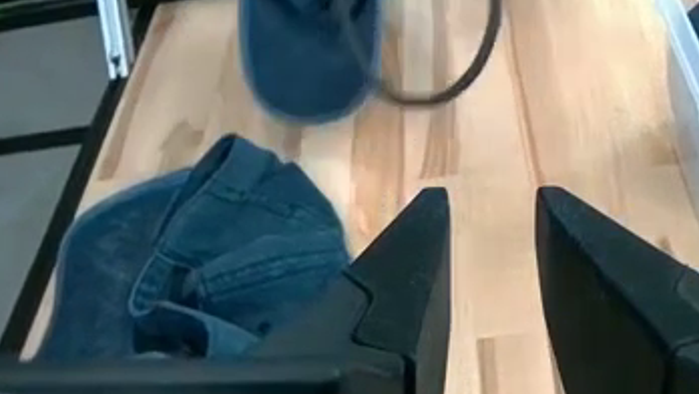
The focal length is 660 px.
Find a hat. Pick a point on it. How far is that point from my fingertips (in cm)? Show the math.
Where the fingertips would meet: pixel (506, 220), depth ≈ 10.9 cm
Hat: pixel (201, 254), depth ≈ 45.6 cm
Forward = object depth - fingertip depth = 45.6 - 10.9 = 34.7 cm
Right of the fingertips ≈ -17.9 cm
Down from the fingertips ≈ 8.3 cm
Total distance = √(forward² + right² + down²) = √(34.7² + (-17.9)² + 8.3²) = 39.9 cm
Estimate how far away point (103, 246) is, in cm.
46.5
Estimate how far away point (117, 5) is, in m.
0.64
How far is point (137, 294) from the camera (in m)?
0.44
